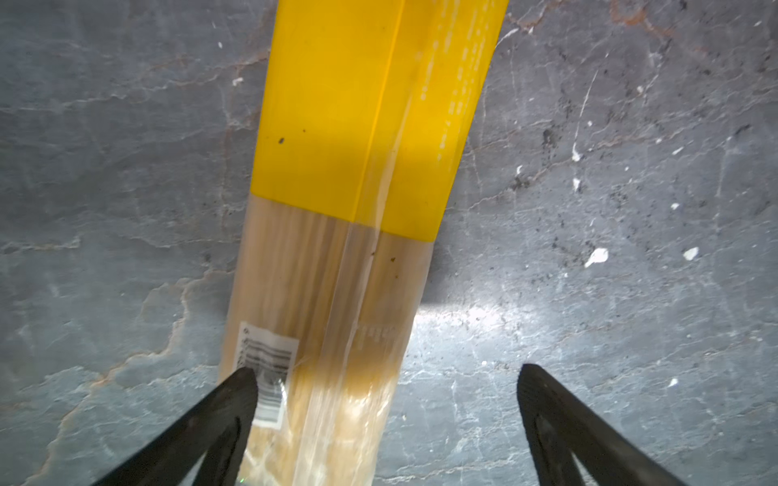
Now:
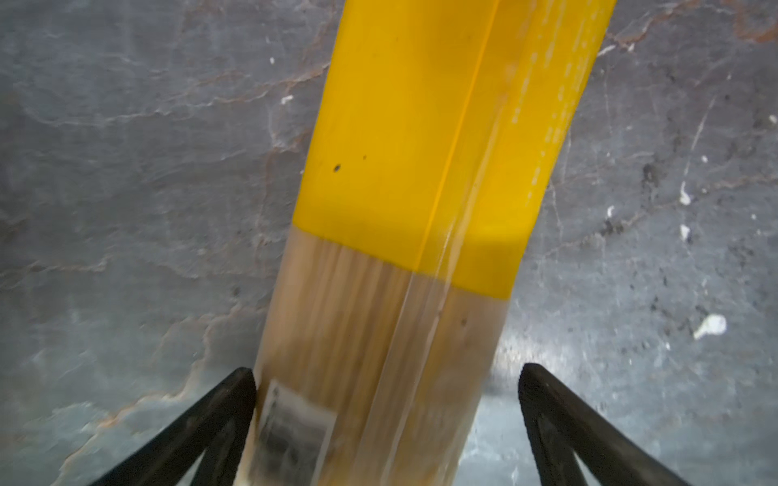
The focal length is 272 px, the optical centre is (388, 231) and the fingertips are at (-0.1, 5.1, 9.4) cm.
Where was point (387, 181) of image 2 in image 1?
[324, 151]
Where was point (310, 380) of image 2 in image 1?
[275, 317]
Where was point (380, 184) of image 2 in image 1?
[319, 153]
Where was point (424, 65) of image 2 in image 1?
[348, 52]
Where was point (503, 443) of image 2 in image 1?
[444, 363]
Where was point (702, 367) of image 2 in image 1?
[591, 289]
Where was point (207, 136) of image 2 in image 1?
[165, 117]
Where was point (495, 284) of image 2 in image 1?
[417, 229]
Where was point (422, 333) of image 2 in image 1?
[360, 270]
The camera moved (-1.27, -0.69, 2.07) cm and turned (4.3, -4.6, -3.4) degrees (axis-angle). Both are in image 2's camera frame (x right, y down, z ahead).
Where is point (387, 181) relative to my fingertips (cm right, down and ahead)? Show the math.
Same point in image 1: (324, 151)
Lens distortion: small
Corrected for the turn = (324, 151) rotated by (-4.3, 4.6, 3.4) degrees = (352, 171)
Disparity in x = 352 − 387 = -35 px
Pixels from centre = 352 − 388 = -36 px
Depth = (focal length × move right − pixels from centre × move ahead) / disparity = (272 × (-1.27) − (-36) × 2.07) / (-35) = (-345.44 − (-74.52)) / (-35) = -270.92 / (-35) = 7.7 cm
Right of the camera = (x − centre x) × depth / focal length = (387 − 388) × 7.7 / 272 = 0.0 cm
Down from the camera = (y − centre y) × depth / focal length = (181 − 231) × 7.7 / 272 = -1.4 cm
Offset = (right, down, depth) − fingertips = (0.0, -1.4, 7.7) − (-0.1, 5.1, 9.4) = (0.1, -6.5, -1.7) cm
Is that point where the fingertips would close? no
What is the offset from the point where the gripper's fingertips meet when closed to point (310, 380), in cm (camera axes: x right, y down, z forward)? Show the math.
Same point in image 1: (275, 317)
Lens distortion: small
Corrected for the turn = (275, 317) rotated by (-4.3, 4.6, 3.4) degrees = (292, 331)
Disparity in y = 331 − 380 = -49 px
Pixels from centre = 331 − 231 = 100 px
Depth = (focal length × move down − pixels from centre × move ahead) / disparity = (272 × (-0.69) − 100 × 2.07) / (-49) = (-187.68 − 207) / (-49) = -394.68 / (-49) = 8.1 cm
Right of the camera ≈ -2.3 cm
Down from the camera ≈ 4.1 cm
Offset = (right, down, depth) − fingertips = (-2.3, 4.1, 8.1) − (-0.1, 5.1, 9.4) = (-2.2, -1.0, -1.3) cm
Is that point where the fingertips would close? maybe
